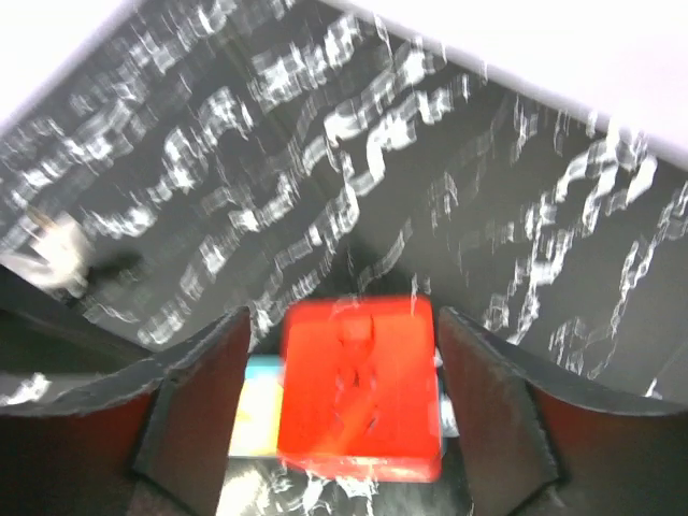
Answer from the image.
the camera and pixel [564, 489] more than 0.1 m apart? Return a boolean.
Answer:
false
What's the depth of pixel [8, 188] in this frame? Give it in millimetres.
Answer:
423 mm
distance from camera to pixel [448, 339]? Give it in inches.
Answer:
5.4 in
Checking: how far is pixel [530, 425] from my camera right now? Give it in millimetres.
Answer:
75 mm
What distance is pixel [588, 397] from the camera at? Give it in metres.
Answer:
0.070 m
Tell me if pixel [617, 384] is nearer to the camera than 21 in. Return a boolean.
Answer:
true
